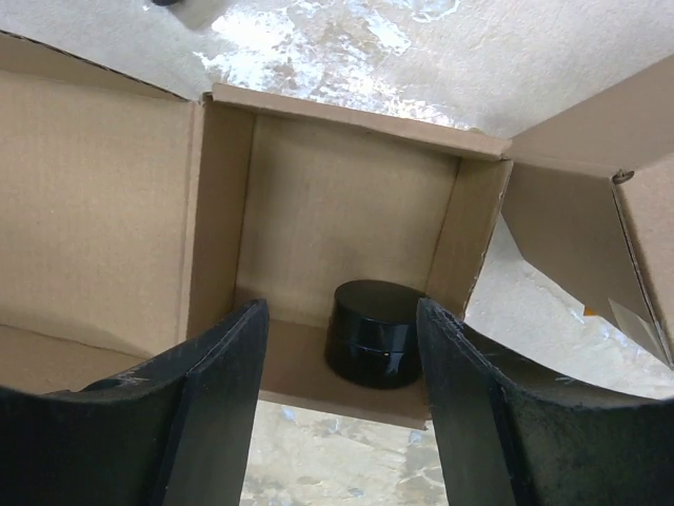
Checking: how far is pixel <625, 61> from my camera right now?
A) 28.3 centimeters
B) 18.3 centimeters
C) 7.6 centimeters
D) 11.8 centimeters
B
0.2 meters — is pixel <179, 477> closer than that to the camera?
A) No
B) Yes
B
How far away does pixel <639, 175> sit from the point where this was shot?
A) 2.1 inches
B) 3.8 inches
B
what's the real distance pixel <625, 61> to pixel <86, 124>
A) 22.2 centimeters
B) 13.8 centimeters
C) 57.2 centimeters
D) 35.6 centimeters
A
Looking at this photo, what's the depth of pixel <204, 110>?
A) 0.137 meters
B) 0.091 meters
A
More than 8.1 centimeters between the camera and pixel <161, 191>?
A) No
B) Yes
B
